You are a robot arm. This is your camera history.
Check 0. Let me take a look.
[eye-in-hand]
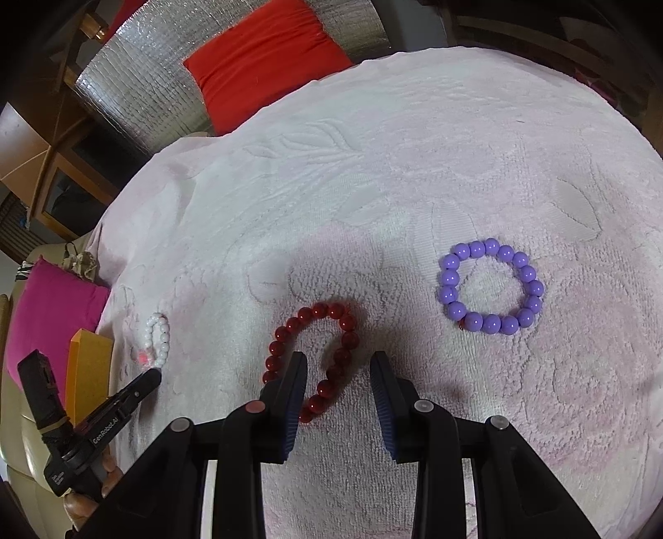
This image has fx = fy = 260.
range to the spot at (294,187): 20.8 cm
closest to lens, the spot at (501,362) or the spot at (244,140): The spot at (501,362)
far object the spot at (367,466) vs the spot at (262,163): The spot at (262,163)
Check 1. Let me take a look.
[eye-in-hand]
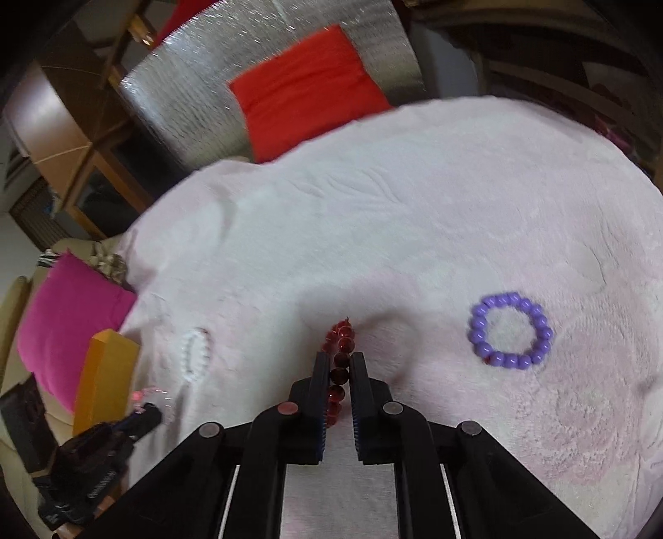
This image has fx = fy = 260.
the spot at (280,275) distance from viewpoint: 24.7 cm
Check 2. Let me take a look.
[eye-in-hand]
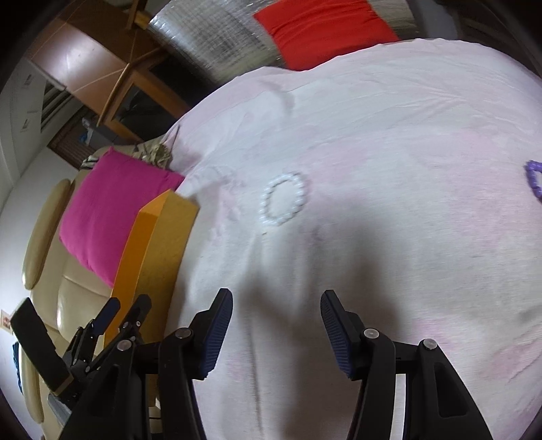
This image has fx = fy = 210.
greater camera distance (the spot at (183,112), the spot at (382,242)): The spot at (183,112)
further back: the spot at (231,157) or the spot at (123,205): The spot at (123,205)
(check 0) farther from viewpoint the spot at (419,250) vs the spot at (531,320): The spot at (419,250)
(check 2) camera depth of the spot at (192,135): 52.5 cm
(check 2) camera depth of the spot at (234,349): 17.8 cm
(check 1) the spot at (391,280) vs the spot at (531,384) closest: The spot at (531,384)
